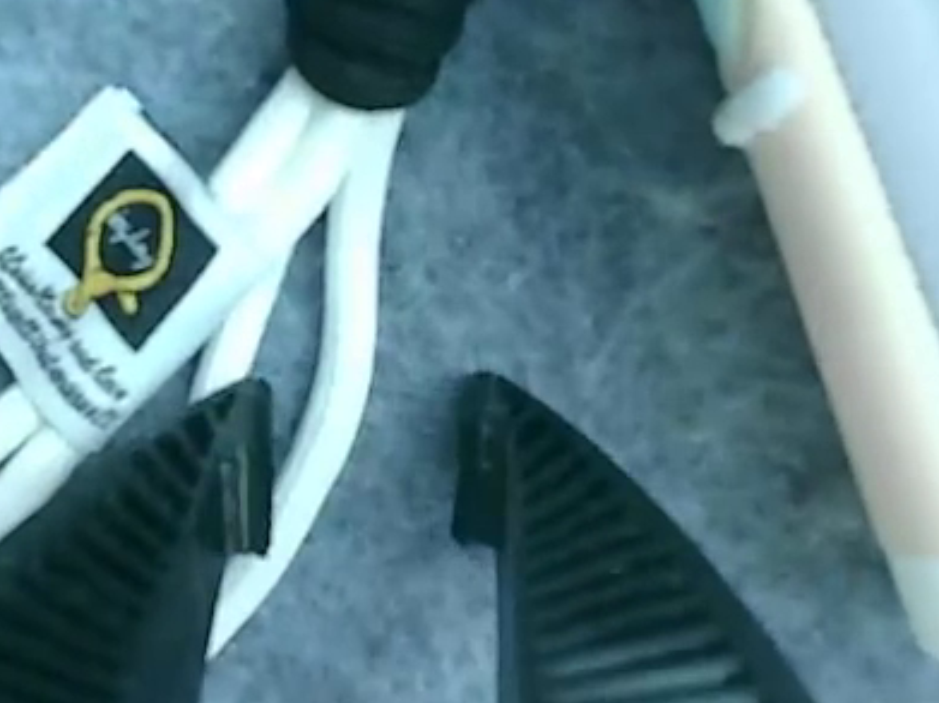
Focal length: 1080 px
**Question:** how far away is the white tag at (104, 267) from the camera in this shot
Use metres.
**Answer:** Looks like 0.117 m.

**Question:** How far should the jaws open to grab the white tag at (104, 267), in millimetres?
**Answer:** Around 30 mm across.

